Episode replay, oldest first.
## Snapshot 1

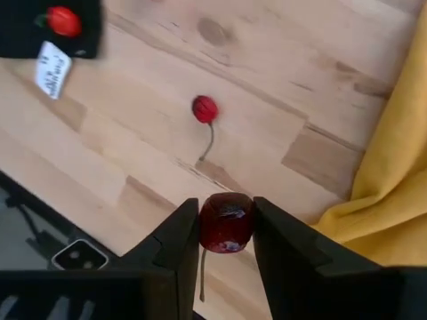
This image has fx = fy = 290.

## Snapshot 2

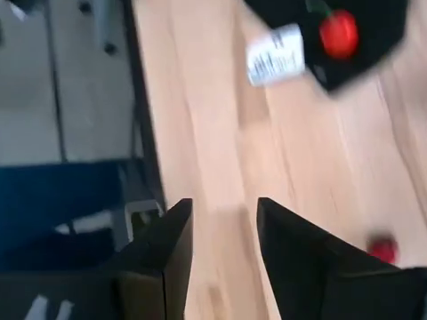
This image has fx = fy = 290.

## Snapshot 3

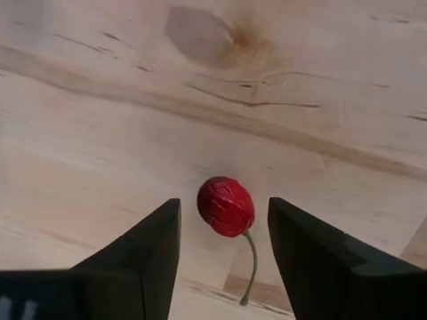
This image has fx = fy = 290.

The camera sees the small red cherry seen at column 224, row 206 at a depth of 10.9cm.
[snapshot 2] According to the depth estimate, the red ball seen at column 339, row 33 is 20.8cm from the camera.
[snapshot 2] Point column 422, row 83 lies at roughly 20.1cm from the camera.
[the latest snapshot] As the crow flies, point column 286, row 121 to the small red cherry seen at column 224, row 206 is 3.9cm.
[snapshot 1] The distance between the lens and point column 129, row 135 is 28.1cm.
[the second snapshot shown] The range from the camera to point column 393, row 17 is 20.4cm.
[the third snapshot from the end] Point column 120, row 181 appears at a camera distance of 29.5cm.
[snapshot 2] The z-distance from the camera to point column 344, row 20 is 20.6cm.
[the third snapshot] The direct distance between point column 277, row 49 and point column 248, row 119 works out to 2.6cm.
